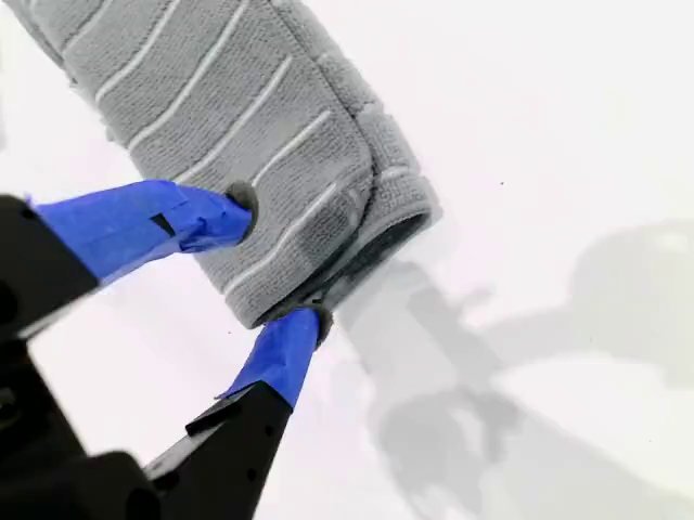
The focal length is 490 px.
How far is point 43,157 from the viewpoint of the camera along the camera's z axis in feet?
0.822

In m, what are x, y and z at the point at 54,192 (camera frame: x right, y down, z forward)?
(-0.153, -0.035, 0.254)

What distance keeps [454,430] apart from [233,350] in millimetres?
104

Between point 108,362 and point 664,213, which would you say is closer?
point 664,213

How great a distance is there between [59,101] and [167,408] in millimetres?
162

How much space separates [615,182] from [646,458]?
0.099 m

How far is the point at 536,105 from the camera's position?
16.1cm

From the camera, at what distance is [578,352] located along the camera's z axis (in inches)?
6.94

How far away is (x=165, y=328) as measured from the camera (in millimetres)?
242

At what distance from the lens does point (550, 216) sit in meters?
0.169

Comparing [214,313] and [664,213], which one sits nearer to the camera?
[664,213]

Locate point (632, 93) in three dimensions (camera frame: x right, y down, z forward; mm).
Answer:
(86, -51, 150)

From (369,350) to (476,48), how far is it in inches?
4.76

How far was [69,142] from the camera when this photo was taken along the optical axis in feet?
0.798

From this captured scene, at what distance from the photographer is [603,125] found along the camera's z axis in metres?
0.156

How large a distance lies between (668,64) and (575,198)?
1.82 inches

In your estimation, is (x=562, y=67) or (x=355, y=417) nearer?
(x=562, y=67)

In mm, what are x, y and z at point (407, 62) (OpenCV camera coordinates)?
(20, -69, 172)

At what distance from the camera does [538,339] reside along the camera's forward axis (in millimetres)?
180

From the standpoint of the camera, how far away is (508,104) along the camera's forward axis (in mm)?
164

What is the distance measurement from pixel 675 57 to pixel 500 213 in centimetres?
6.8
